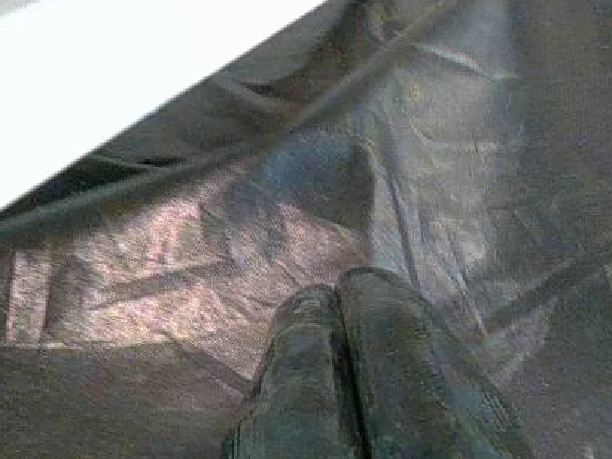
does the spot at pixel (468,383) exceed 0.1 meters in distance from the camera No.
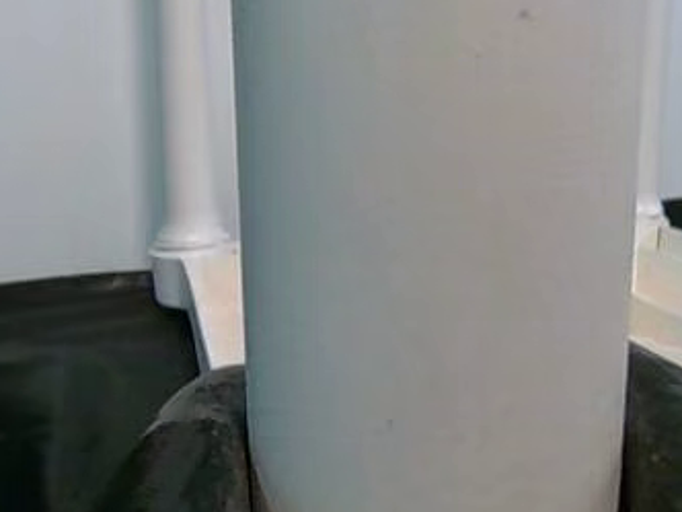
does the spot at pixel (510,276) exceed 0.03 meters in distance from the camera Yes.
